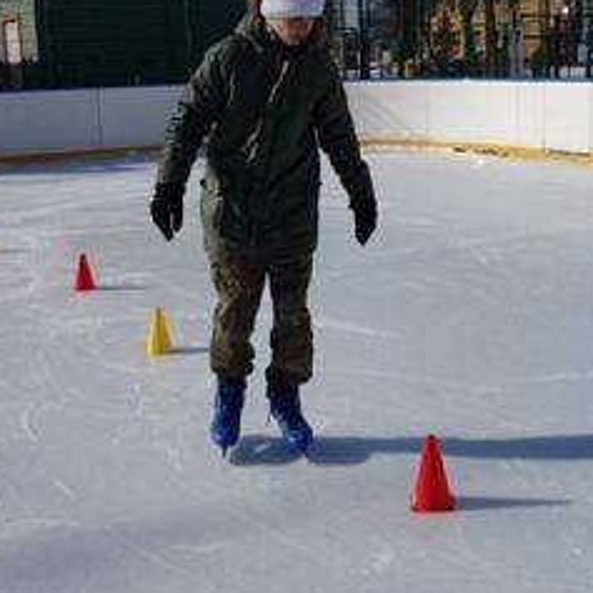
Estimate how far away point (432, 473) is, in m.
2.748
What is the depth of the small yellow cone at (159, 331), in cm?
432.4
